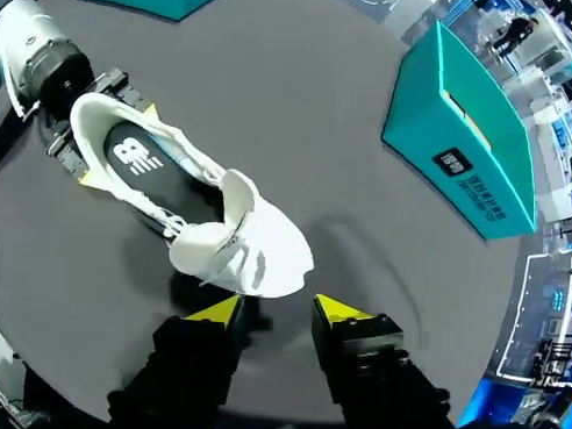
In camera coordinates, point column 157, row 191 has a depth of 23.5cm.
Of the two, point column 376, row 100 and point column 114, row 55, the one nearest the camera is point column 114, row 55.
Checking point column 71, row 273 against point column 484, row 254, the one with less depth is point column 71, row 273.
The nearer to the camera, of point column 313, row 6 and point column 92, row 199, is point column 92, row 199.
